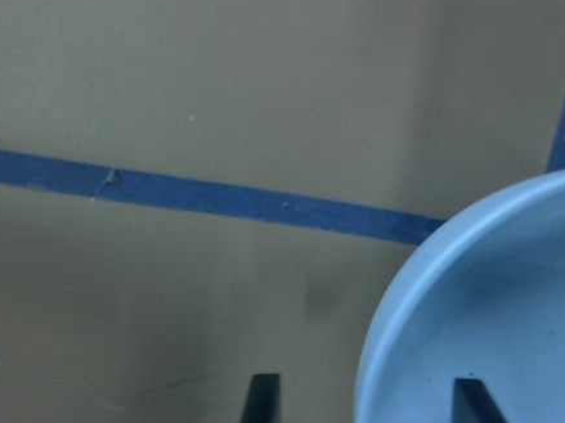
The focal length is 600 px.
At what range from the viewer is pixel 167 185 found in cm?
18.6

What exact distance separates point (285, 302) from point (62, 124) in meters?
0.089

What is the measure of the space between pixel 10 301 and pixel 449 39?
15.9 cm

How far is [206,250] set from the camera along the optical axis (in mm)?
192

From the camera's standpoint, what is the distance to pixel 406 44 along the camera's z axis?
184 millimetres

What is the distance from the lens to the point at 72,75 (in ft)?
0.580

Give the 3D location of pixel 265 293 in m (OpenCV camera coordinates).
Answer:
(-0.005, 0.027, 0.197)

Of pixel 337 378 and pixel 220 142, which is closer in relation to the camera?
pixel 220 142

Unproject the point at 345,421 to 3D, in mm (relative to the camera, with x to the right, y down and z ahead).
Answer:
(22, 74, 210)

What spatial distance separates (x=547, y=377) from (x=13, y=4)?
0.200 meters

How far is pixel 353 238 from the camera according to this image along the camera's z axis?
0.642 ft

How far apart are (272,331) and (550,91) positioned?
120mm

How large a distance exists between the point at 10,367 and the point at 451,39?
174 mm

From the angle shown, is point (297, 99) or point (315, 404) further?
point (315, 404)

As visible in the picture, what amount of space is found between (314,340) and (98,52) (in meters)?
0.114

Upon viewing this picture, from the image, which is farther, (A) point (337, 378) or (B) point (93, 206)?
(A) point (337, 378)

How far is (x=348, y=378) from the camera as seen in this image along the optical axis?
0.206 m

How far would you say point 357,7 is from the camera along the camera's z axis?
180mm

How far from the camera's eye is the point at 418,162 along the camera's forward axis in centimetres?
19.2

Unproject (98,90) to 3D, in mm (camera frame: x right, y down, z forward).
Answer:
(-54, -36, 178)

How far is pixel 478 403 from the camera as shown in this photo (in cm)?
14.1
